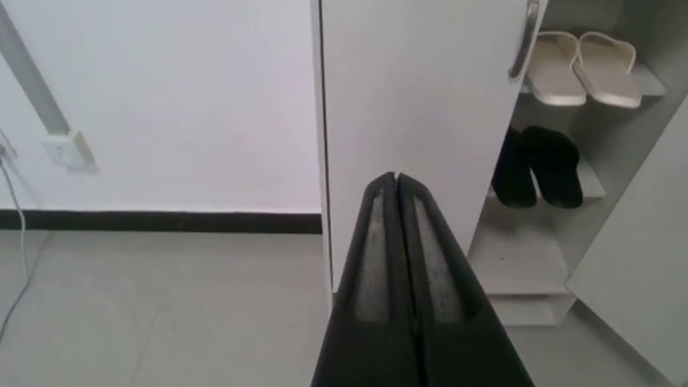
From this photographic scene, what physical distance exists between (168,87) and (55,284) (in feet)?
1.822

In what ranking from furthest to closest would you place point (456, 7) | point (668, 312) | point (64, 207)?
point (64, 207) → point (668, 312) → point (456, 7)

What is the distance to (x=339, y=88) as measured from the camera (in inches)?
20.11

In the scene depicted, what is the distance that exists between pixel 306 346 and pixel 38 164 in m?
0.708

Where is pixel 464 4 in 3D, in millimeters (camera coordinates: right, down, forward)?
(123, -192, 447)

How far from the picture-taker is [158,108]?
0.871 meters

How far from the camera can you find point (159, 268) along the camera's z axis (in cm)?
104.0

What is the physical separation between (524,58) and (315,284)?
0.686m

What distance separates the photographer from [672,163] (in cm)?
58.8

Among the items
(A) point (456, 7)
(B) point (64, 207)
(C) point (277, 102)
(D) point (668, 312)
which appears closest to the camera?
(A) point (456, 7)

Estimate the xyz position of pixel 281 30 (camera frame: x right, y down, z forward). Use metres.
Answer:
(-0.105, -0.277, 0.754)

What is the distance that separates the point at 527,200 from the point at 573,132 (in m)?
0.252

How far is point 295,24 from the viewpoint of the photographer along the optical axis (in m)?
0.746

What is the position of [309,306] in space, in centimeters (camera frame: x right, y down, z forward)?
(-7.6, 25.0, 97.0)

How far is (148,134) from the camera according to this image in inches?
36.04

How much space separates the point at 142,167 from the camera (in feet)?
3.204

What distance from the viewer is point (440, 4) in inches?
17.55

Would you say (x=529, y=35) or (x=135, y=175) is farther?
(x=135, y=175)

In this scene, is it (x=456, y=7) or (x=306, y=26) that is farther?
(x=306, y=26)

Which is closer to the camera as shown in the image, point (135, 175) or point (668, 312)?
point (668, 312)

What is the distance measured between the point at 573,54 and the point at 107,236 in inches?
42.61

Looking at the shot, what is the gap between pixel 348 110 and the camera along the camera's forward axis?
531 mm

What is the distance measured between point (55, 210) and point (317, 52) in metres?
0.921
